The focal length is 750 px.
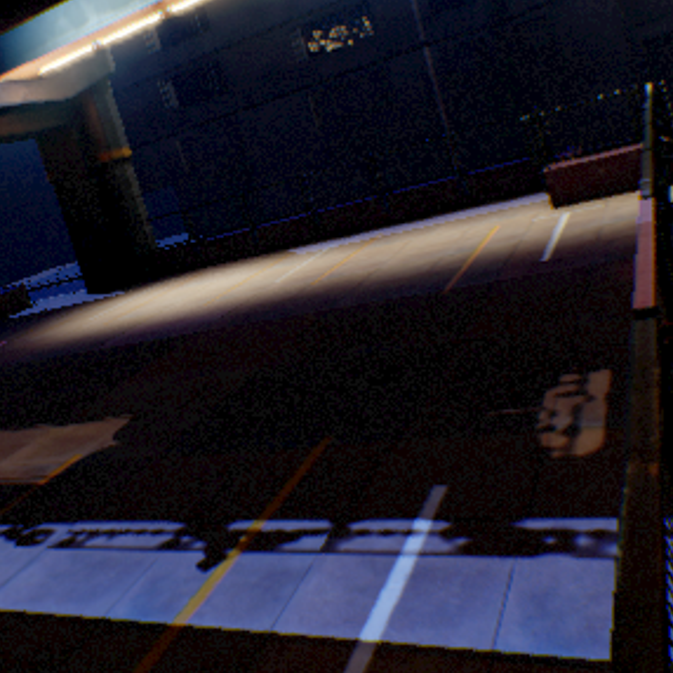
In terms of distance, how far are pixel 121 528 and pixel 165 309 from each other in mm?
12717

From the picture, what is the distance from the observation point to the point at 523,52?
32.6 m

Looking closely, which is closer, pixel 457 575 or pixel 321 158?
pixel 457 575

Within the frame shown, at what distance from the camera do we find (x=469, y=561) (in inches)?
223

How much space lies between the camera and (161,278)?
2649 centimetres

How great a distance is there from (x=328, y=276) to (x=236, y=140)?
2046 cm

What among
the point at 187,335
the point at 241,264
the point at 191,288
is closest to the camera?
the point at 187,335

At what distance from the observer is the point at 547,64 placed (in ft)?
103

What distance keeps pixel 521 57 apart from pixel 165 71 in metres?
16.4

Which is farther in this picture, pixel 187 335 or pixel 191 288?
pixel 191 288

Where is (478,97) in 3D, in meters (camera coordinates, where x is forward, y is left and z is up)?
(33.15, -5.81, 10.38)

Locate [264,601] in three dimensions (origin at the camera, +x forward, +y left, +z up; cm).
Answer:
(571, 58, -192)

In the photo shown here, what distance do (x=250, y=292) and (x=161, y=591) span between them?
12.8 metres

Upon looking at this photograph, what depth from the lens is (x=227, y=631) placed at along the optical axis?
17.9 feet

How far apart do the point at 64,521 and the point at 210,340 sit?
6.97 m

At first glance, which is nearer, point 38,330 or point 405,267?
point 405,267

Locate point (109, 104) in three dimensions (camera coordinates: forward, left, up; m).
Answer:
(25.96, 8.39, 8.53)

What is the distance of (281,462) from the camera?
8.07 meters

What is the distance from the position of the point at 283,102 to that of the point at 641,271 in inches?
1294

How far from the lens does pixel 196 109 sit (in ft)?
117

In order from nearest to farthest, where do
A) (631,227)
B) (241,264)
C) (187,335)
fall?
1. (631,227)
2. (187,335)
3. (241,264)

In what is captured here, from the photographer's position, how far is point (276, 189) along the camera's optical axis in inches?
1410

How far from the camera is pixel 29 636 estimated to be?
5914 mm
